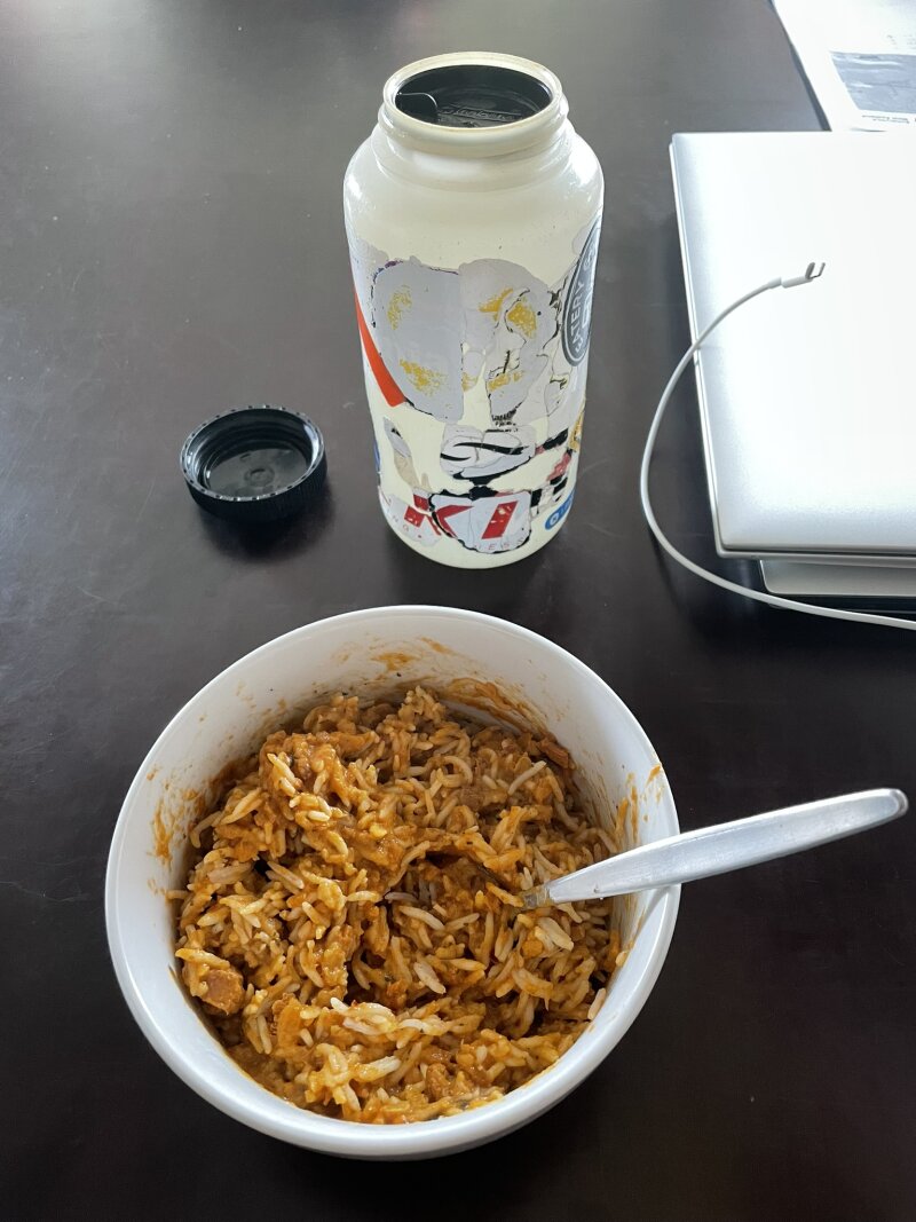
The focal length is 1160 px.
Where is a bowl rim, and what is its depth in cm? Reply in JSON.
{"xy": [413, 1132], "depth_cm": 29.1}
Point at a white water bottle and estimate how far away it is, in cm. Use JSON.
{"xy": [475, 304], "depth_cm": 36.8}
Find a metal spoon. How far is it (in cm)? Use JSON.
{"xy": [724, 849], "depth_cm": 30.0}
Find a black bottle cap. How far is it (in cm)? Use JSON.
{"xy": [254, 463], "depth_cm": 51.8}
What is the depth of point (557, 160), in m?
0.36
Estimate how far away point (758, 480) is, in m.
0.46
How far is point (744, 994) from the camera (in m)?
0.38
